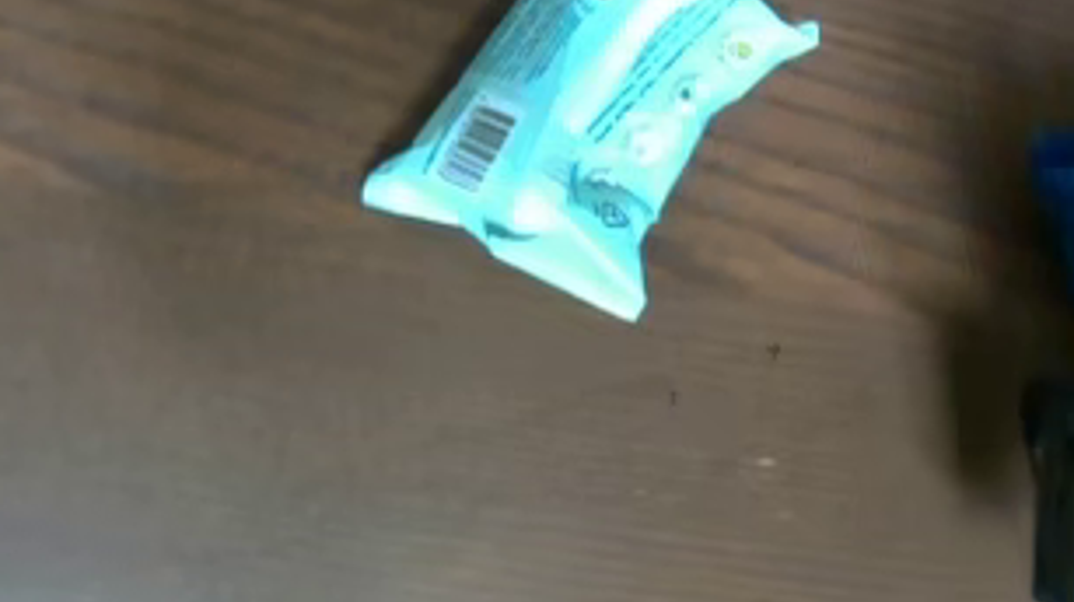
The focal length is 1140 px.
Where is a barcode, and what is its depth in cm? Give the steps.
Position in the image: (477, 148)
Edge pixels: (457, 182), (499, 105)
Span in the image = √((499 - 457)² + (182 - 105)²) = 88 px
Physical span ≈ 2.4 cm
Depth = focal length · physical span / span in the image = 1140 · 2.4 / 88 = 31.1 cm
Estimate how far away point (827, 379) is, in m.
0.366
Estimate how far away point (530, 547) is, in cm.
34.4
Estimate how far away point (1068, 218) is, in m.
0.368
